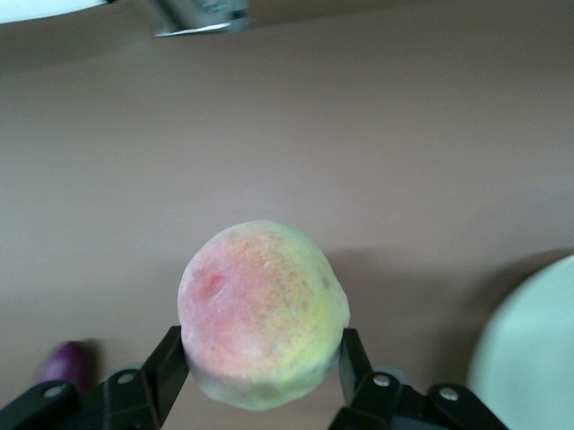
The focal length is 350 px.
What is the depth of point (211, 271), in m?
0.140
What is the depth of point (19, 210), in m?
0.333
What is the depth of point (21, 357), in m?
0.319
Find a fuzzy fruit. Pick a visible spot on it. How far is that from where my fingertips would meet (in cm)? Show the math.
Where the fingertips would meet: pixel (266, 342), depth ≈ 16.4 cm
Fuzzy fruit: pixel (264, 306), depth ≈ 12.7 cm
Forward = object depth - fingertip depth = 12.7 - 16.4 = -3.7 cm
Right of the fingertips ≈ 0.2 cm
Down from the fingertips ≈ -2.7 cm
Distance = √(forward² + right² + down²) = √((-3.7)² + 0.2² + (-2.7)²) = 4.6 cm
